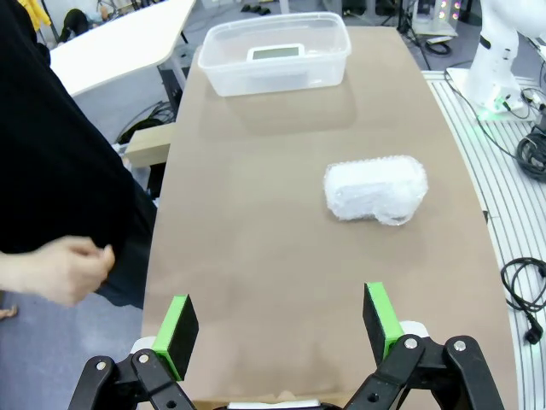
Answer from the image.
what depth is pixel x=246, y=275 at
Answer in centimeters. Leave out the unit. 47.9
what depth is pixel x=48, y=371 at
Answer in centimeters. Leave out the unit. 132.9
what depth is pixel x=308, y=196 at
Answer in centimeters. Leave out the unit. 53.3
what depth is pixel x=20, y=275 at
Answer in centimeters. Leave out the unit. 30.9
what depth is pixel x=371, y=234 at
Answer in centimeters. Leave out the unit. 48.3
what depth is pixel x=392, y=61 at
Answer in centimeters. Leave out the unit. 68.7
